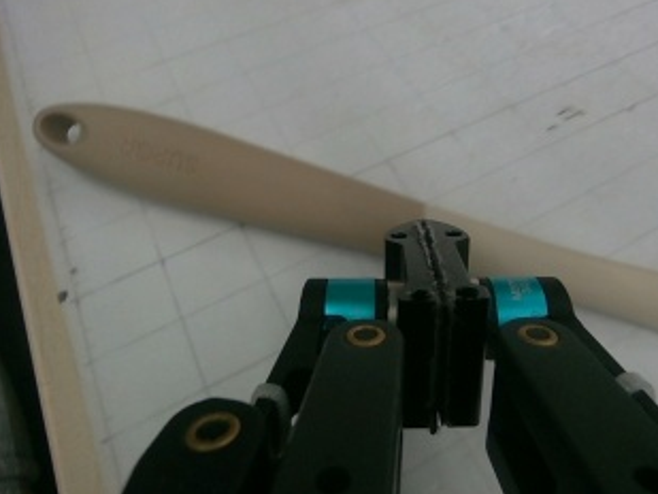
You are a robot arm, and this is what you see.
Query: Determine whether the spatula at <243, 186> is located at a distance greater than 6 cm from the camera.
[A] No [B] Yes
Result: B
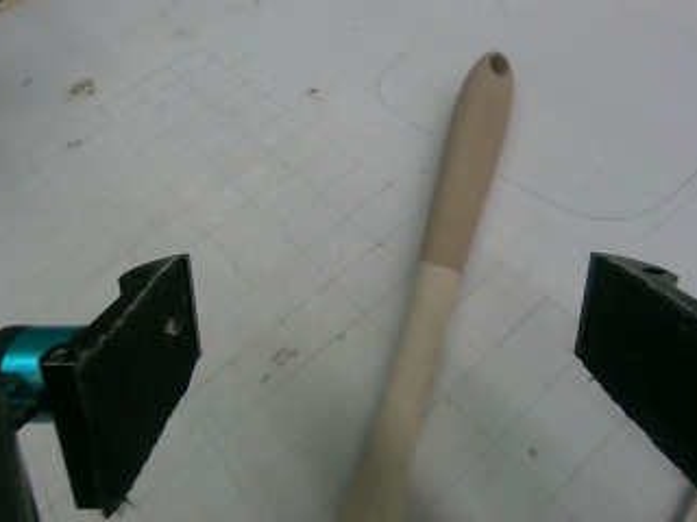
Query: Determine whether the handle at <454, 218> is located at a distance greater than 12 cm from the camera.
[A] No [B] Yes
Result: B
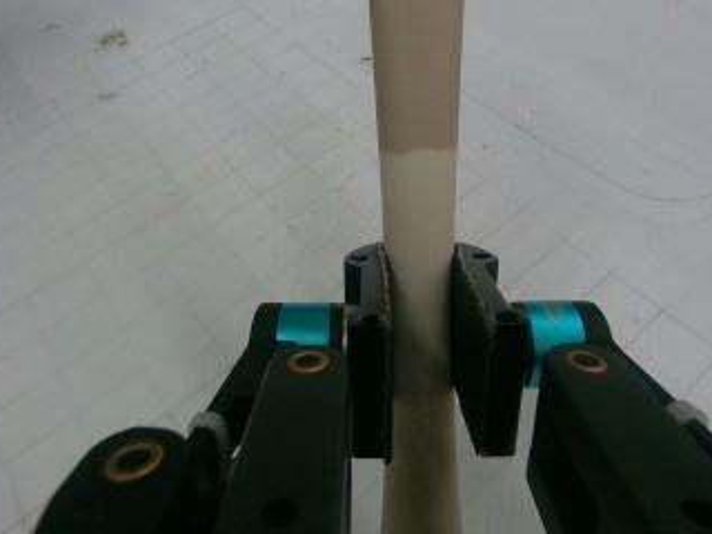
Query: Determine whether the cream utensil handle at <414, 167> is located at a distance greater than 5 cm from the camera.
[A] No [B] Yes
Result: B
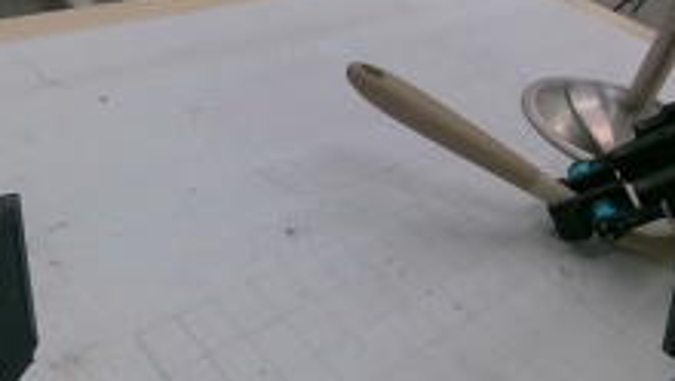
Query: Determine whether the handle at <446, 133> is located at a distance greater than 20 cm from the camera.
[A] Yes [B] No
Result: A
